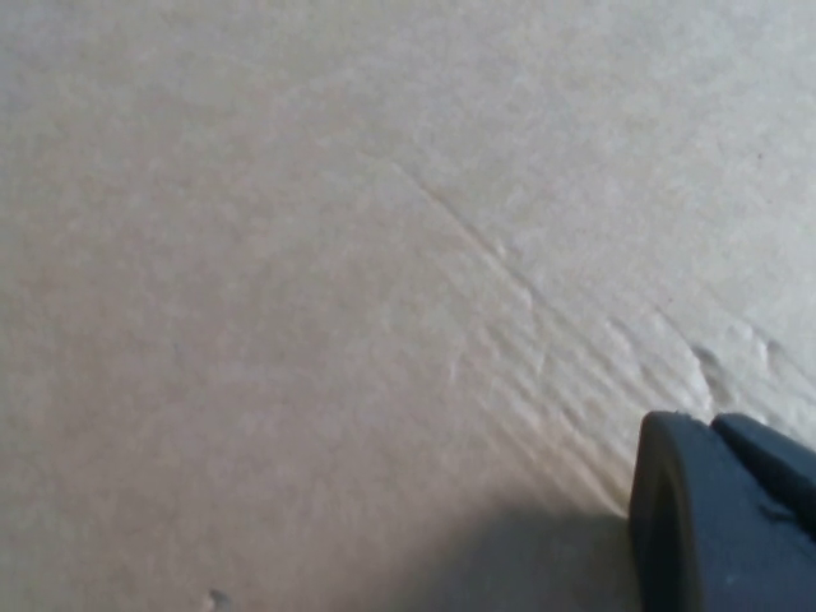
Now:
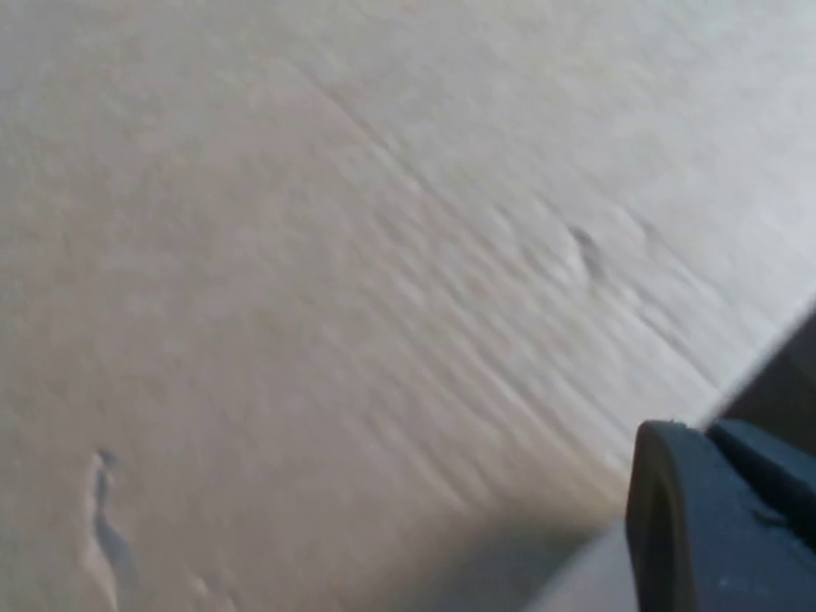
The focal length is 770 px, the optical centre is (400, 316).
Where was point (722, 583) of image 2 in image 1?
on the gripper
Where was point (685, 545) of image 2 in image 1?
on the gripper
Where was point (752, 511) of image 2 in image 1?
on the gripper
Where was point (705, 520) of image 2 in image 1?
on the gripper
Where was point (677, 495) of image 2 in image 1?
on the gripper
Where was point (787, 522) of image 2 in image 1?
on the gripper
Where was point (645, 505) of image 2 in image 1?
on the gripper
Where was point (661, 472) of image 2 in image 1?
on the gripper
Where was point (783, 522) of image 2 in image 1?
on the gripper
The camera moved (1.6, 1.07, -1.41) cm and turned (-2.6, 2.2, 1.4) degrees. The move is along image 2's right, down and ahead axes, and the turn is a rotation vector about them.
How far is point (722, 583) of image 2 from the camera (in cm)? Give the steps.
In image 1: it moves with the camera, so can't triangulate
Depth by eye ≈ 7.2 cm
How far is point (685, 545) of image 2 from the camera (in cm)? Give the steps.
In image 1: it moves with the camera, so can't triangulate
Depth by eye ≈ 8.1 cm
